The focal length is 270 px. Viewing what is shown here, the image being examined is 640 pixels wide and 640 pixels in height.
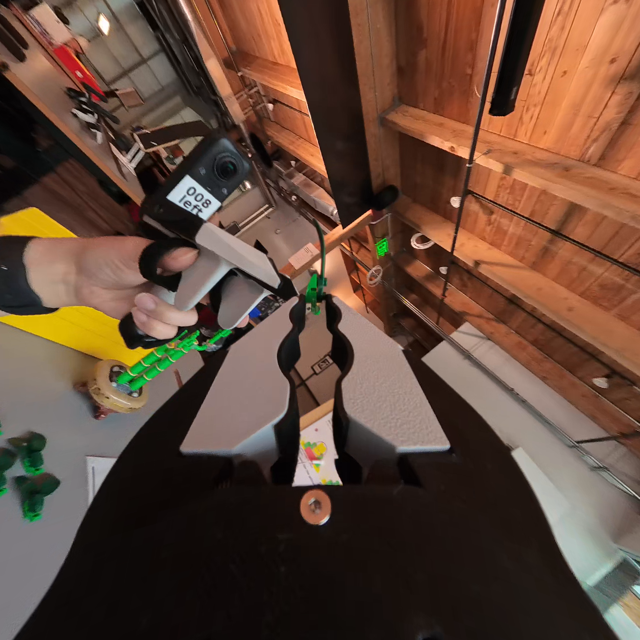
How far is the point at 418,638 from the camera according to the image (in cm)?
3.7

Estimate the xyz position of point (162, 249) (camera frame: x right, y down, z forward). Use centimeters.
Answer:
(-10.7, -4.7, 18.2)

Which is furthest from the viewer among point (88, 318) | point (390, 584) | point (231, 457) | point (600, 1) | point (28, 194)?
point (28, 194)

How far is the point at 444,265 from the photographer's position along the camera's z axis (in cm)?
433.9

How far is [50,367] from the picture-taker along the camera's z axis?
427 mm

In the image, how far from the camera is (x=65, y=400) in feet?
1.35

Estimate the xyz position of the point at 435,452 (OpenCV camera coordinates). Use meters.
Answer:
(0.027, 0.031, 0.064)

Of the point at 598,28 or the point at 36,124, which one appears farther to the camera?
the point at 598,28

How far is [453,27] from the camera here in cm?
216.6

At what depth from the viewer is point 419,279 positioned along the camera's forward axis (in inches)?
187.35

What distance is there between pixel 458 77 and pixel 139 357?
10.762 feet

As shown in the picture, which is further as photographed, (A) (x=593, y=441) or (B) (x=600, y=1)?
(A) (x=593, y=441)

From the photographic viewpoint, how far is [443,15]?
7.103 feet

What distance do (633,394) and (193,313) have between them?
4.54m

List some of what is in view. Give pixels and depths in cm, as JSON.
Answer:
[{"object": "green bamboo-like lego build", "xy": [156, 360], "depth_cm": 46.7}, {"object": "instruction booklet", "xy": [318, 453], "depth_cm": 57.6}, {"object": "thin dark green stem", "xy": [322, 242], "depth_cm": 20.4}, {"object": "grey table", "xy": [52, 554], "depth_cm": 28.5}]

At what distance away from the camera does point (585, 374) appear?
10.946 ft

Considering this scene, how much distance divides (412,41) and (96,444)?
12.118ft

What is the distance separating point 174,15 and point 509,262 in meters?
6.97
